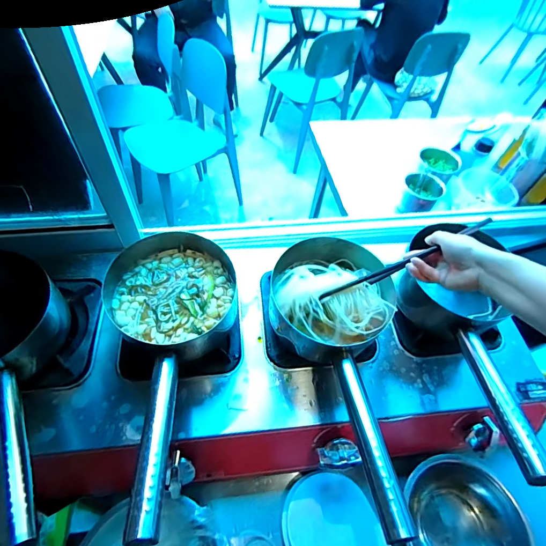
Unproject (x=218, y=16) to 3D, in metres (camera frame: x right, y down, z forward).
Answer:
(-0.341, -1.588, 2.064)

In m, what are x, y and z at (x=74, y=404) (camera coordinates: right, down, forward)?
(-0.282, 0.187, 0.472)

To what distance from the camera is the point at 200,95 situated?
5.258 ft

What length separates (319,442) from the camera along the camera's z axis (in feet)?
1.600

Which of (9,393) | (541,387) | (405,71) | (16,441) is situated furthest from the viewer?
(405,71)

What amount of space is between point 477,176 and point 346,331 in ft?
3.030

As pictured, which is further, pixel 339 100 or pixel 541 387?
pixel 339 100

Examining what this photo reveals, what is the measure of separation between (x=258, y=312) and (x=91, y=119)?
1.259 feet

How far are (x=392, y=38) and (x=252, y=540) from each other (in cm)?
244.3

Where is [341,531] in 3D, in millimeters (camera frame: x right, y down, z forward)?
(97, 369, 475)

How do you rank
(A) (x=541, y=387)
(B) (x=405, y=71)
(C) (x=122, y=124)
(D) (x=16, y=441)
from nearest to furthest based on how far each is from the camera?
(D) (x=16, y=441), (A) (x=541, y=387), (C) (x=122, y=124), (B) (x=405, y=71)

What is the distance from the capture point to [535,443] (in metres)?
0.364

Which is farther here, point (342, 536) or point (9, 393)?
point (342, 536)

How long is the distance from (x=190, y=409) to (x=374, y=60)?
7.641 feet

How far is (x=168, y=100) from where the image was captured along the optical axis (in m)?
1.861

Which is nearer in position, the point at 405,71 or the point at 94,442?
the point at 94,442

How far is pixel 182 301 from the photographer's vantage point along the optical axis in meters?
0.491

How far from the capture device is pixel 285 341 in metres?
0.520

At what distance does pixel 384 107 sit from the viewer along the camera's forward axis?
250.9 cm

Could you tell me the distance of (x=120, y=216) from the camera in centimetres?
63.9

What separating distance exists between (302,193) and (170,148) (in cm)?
75.7

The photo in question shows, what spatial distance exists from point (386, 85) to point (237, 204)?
1.245 meters

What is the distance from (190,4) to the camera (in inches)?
74.43
